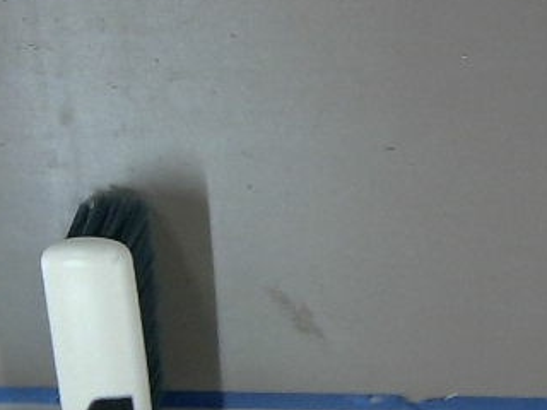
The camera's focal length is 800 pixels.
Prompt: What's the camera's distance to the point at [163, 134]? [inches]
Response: ~14.6 in

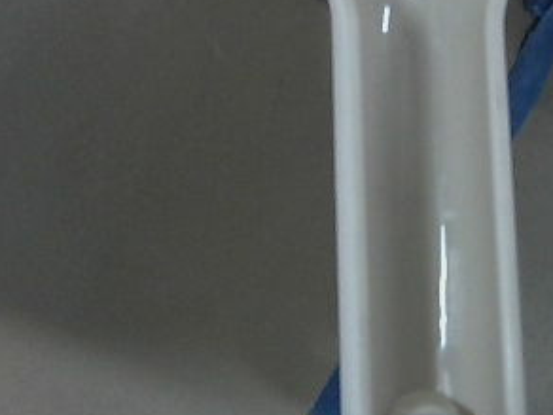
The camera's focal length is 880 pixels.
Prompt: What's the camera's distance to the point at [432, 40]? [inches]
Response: ~5.9 in

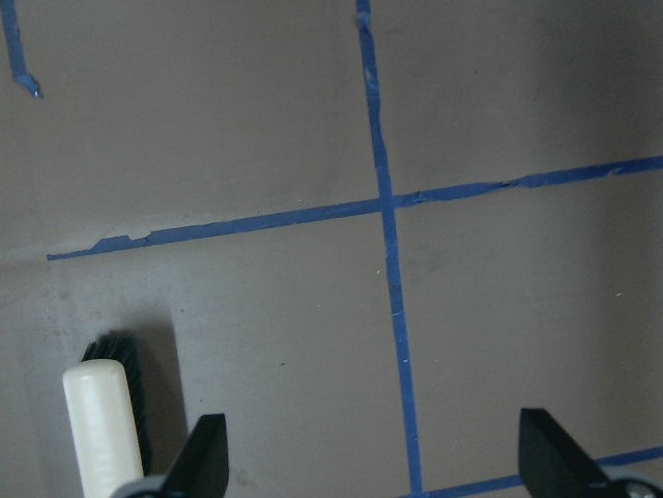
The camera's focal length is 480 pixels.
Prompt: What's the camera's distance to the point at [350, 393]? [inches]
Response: ~14.8 in

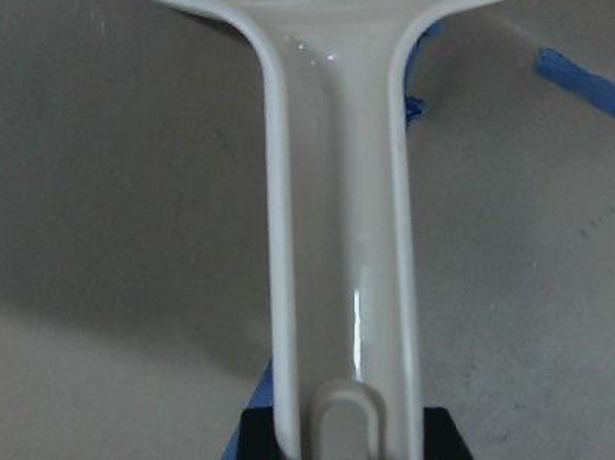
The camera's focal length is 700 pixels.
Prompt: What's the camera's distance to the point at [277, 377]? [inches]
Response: ~5.4 in

